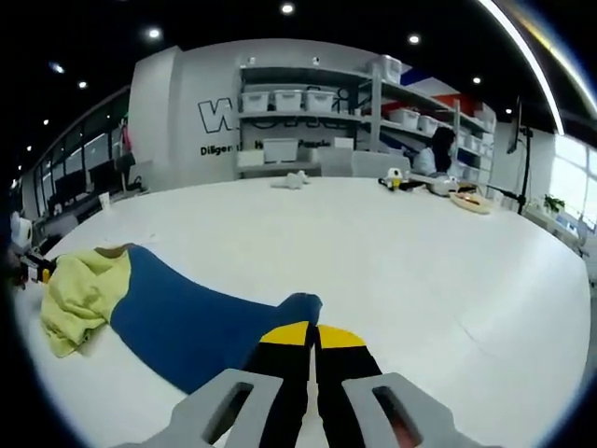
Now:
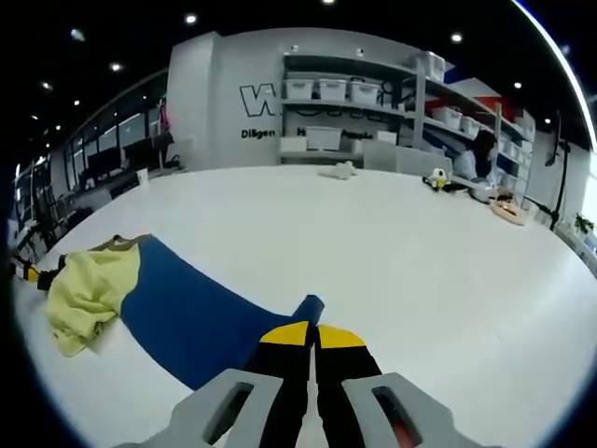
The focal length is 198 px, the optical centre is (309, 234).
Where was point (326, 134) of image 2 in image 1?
[283, 146]
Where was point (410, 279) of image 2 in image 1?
[360, 283]
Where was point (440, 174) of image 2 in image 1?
[396, 173]
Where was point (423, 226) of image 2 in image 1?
[376, 226]
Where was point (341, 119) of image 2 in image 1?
[298, 129]
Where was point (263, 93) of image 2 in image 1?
[221, 108]
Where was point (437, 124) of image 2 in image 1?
[394, 126]
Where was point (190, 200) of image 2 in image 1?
[146, 222]
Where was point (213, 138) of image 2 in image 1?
[173, 157]
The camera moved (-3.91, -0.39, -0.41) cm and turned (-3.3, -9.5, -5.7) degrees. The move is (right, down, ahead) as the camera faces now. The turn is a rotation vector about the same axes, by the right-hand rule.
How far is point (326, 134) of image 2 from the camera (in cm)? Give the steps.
Match in image 1: (283, 146)
Lens distortion: too large to triangulate
Estimated depth ≈ 199.4 cm
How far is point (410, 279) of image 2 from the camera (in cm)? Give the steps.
Match in image 1: (360, 283)
Lens distortion: too large to triangulate
Estimated depth ≈ 24.5 cm
